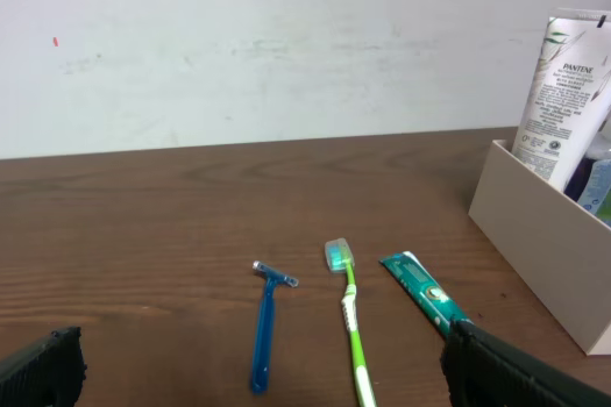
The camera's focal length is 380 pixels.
Would you agree or disagree that, from the camera's view, the teal toothpaste tube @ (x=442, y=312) is not on the gripper's right?
a: disagree
b: agree
=> a
When adding a border on one side to centre the teal toothpaste tube, which side is left without a border, left or right?
a: left
b: right
=> a
